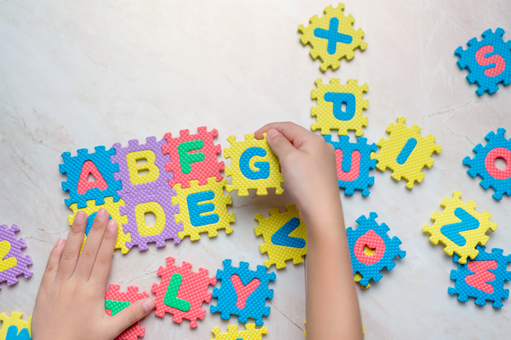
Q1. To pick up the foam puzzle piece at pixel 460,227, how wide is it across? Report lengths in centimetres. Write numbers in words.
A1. five centimetres

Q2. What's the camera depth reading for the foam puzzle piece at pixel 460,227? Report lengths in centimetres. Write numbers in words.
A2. thirty-seven centimetres

